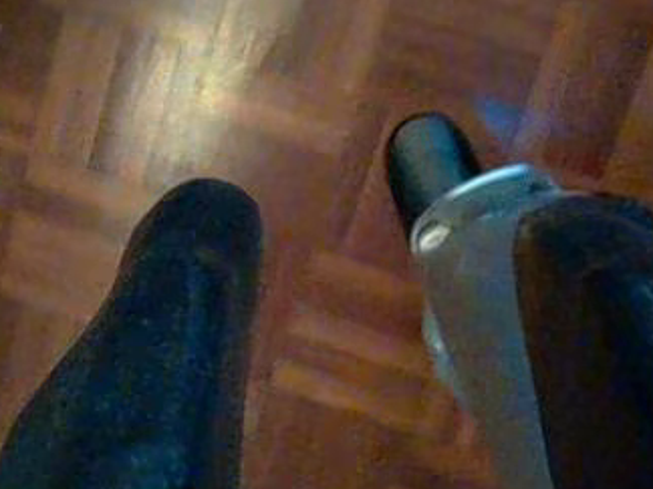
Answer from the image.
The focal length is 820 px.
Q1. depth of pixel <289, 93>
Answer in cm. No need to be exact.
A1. Estimated at 66 centimeters.

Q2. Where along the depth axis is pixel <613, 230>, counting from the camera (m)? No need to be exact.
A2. It's about 0.09 meters away.

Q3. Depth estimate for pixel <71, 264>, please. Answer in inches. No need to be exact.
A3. About 28 inches from the camera.

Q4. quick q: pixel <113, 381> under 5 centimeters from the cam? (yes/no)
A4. no

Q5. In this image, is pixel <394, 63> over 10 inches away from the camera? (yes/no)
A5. yes

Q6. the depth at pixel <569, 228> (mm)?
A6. Close to 91 millimeters.

